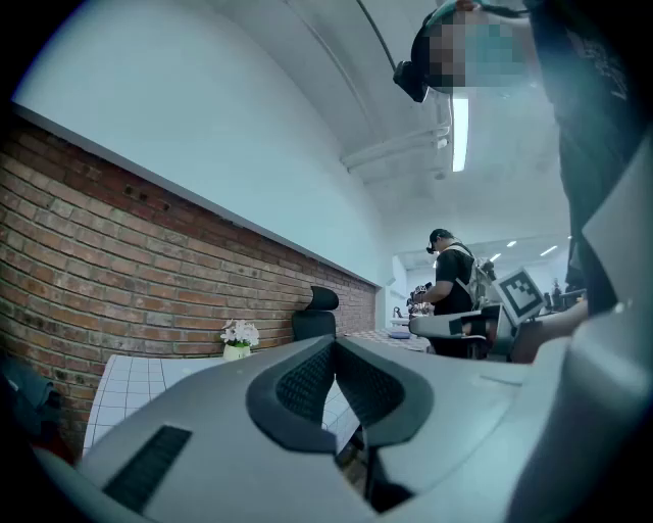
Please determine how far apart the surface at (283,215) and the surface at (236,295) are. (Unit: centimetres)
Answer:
Around 53.6 cm, point to point.
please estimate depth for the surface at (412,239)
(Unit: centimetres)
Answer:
281.1 cm, roughly.
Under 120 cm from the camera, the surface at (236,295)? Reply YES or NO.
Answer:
YES
